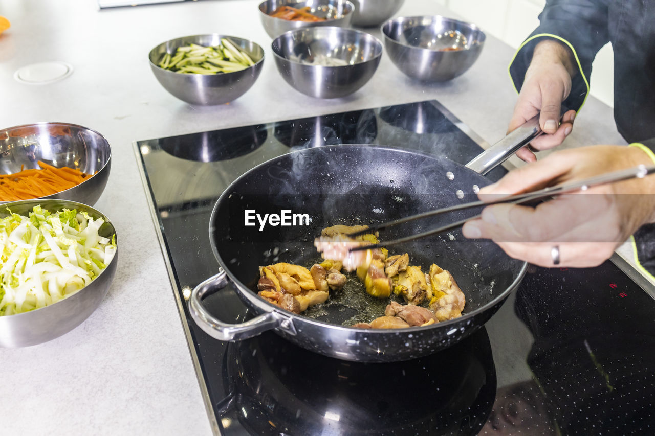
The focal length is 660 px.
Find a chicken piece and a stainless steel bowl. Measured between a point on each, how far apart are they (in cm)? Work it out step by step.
Chicken piece: at (445, 294), depth ≈ 61.7 cm
Stainless steel bowl: at (207, 82), depth ≈ 82.4 cm
Gap across the image ≈ 35.3 cm
Depth gap = 82.4 - 61.7 = 20.7 cm
Straight-line distance = √(gap across the image² + depth gap²) = √(35.3² + 20.7²) = 40.9 cm
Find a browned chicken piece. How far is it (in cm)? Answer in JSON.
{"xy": [292, 286], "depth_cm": 62.0}
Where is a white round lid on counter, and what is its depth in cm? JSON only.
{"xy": [43, 72], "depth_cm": 95.7}
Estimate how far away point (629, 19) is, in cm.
73.7
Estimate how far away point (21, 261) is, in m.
0.561
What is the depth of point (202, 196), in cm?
71.9
